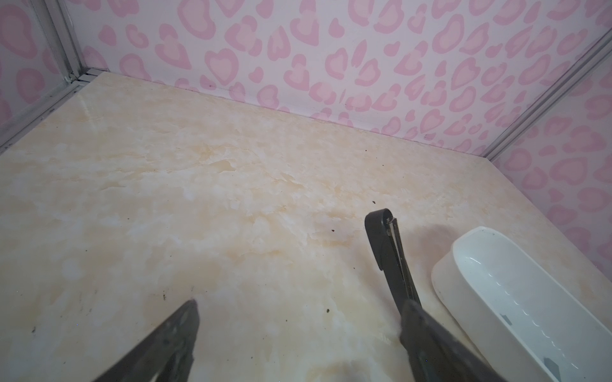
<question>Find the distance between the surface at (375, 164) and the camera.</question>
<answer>511 mm</answer>
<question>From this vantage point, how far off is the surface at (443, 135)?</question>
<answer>698 mm</answer>
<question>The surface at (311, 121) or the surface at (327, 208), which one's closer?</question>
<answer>the surface at (327, 208)</answer>
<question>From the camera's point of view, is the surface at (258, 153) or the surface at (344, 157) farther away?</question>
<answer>the surface at (344, 157)</answer>
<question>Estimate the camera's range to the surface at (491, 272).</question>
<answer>369 mm</answer>
